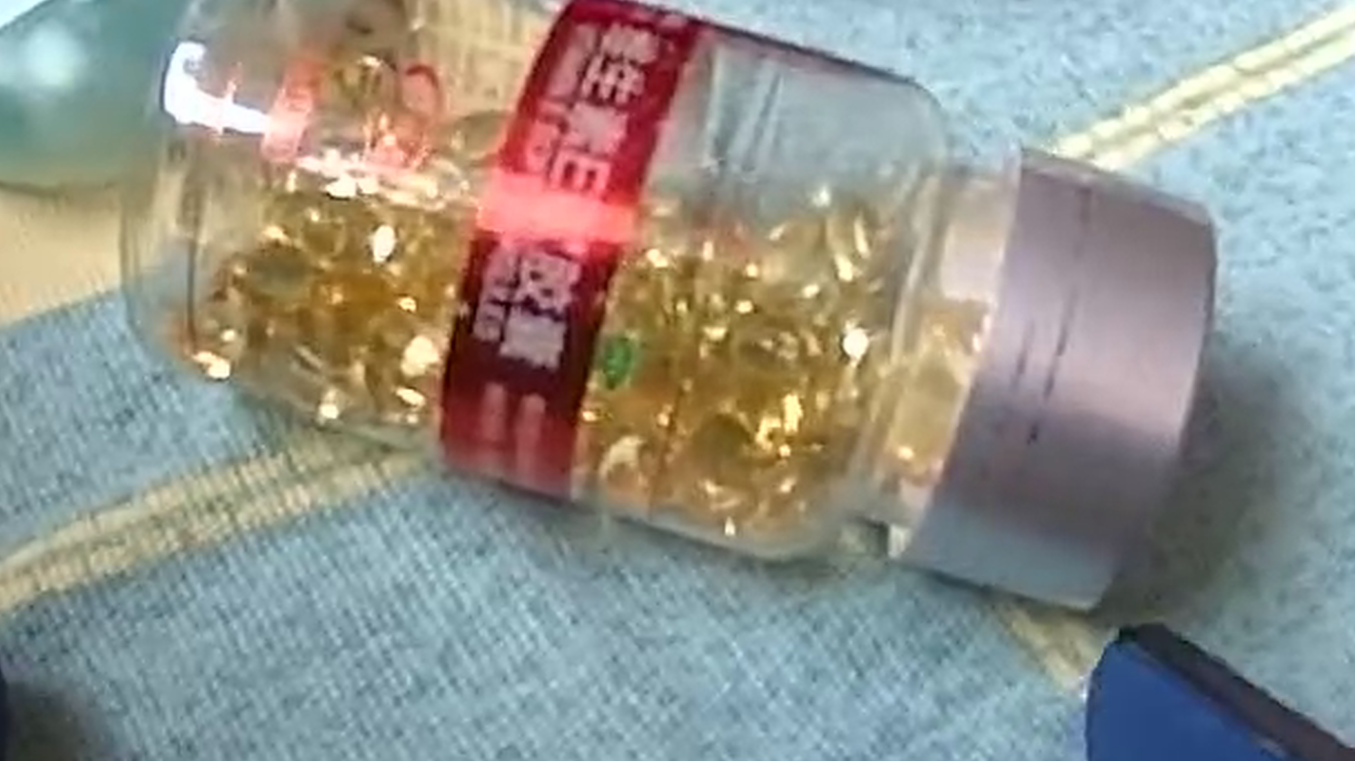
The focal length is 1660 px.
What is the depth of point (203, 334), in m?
0.150
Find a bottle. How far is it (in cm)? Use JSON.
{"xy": [586, 245], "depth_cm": 13.8}
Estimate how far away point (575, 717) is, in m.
0.149
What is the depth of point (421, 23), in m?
0.149
